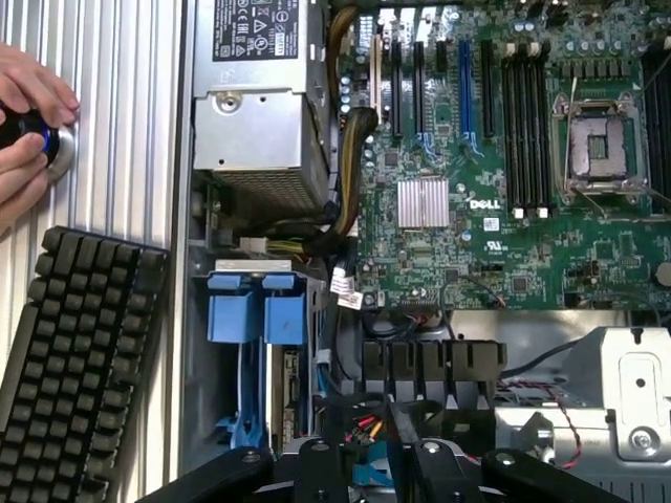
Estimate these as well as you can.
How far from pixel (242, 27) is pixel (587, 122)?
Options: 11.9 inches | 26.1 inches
11.9 inches
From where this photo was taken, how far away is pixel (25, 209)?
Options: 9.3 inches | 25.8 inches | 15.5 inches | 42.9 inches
15.5 inches
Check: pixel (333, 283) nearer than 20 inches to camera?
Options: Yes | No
Yes
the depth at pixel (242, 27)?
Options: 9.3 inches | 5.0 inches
9.3 inches
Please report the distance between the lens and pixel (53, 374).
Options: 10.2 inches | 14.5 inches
14.5 inches
